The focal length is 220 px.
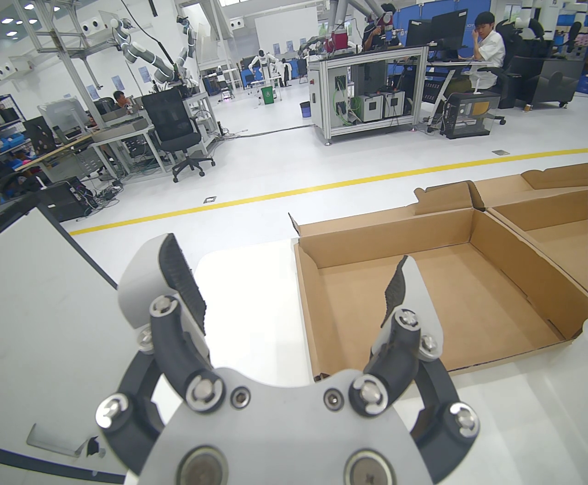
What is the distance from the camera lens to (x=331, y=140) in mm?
2984

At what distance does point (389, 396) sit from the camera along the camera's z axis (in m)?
0.062

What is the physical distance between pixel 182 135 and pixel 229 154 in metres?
0.730

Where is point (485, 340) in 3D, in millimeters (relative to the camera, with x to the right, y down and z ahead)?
(250, 119, 260)

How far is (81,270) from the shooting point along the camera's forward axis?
1.519 ft

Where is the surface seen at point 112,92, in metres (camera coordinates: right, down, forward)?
(-3.317, -2.914, 3.901)

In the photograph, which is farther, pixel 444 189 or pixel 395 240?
pixel 444 189

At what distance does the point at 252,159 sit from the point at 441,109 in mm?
2483

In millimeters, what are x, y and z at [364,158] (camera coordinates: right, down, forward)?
(868, -967, 2407)

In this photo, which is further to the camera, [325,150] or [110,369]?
[325,150]

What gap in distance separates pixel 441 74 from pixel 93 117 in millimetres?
4856

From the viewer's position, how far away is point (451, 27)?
204.9 centimetres

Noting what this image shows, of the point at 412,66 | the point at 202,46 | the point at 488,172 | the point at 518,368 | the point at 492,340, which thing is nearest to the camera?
the point at 518,368

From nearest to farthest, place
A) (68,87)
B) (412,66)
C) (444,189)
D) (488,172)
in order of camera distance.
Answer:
1. (444,189)
2. (488,172)
3. (412,66)
4. (68,87)

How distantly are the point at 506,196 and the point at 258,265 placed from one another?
497 millimetres

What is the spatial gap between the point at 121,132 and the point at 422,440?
3.988m

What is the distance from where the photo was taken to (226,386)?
0.201 feet

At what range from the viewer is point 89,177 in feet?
11.133

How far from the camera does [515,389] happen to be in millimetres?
214

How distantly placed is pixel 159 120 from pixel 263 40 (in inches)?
183.66

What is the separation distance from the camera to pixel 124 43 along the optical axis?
8.251 ft

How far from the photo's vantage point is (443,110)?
243.8cm

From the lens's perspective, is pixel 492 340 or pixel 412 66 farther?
pixel 412 66
